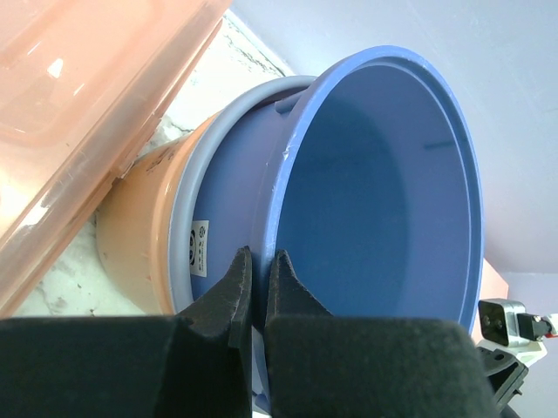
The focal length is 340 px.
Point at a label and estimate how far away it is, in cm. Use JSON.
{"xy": [200, 226], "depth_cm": 18.6}
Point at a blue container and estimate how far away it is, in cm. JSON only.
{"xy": [347, 173], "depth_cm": 31.2}
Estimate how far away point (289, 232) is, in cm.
32.9
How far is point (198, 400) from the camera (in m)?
0.052
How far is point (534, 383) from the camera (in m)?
0.782
